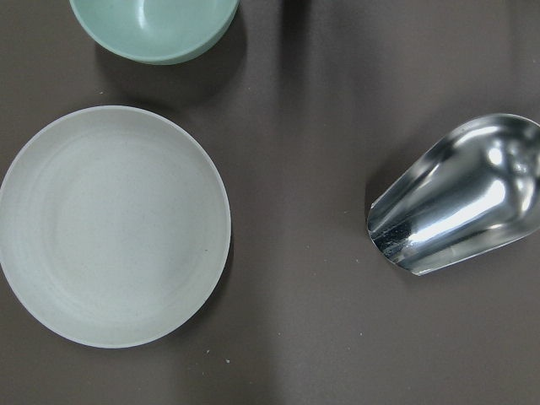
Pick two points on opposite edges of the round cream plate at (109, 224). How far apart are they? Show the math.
Physical size ≈ 20.4 cm
Opposite edges: (116, 105), (116, 348)
Size in the image = 348 - 105 = 243 px
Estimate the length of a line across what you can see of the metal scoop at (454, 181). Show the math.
Physical size ≈ 9.4 cm
Opposite edges: (439, 140), (480, 253)
Size in the image = sqrt((480 - 439)^2 + (253 - 140)^2) = 120 px
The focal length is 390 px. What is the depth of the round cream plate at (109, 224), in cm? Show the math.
Depth = focal length * physical size / size in the image = 390 * 20.4 / 243 = 32.7 cm
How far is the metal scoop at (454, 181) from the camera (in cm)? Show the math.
Depth = focal length * physical size / size in the image = 390 * 9.4 / 120 = 30.6 cm
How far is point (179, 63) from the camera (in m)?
0.34
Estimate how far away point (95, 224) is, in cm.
34.8
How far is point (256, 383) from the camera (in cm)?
34.2
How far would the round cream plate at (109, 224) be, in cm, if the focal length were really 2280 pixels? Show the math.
Depth = focal length * physical size / size in the image = 2280 * 20.4 / 243 = 191.4 cm
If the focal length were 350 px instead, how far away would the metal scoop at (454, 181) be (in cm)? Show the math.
Depth = focal length * physical size / size in the image = 350 * 9.4 / 120 = 27.4 cm
